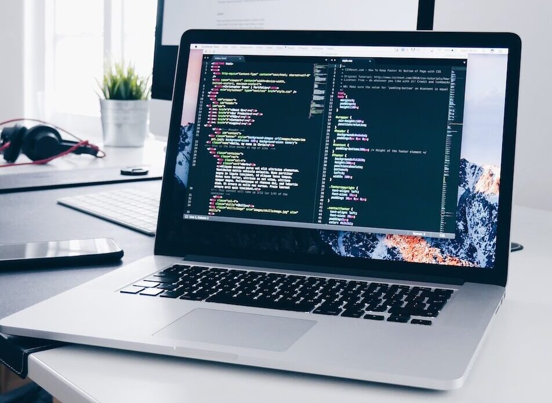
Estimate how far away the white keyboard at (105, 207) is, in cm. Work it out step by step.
Edge pixels: (59, 199), (155, 233)
Actual size ≈ 15.2 cm
Size in pixels = sqrt((155 - 59)^2 + (233 - 199)^2) = 102 px
Focal length ≈ 630 px
Distance from the camera = focal length * actual size / size in pixels = 630 * 15.2 / 102 = 93.9 cm
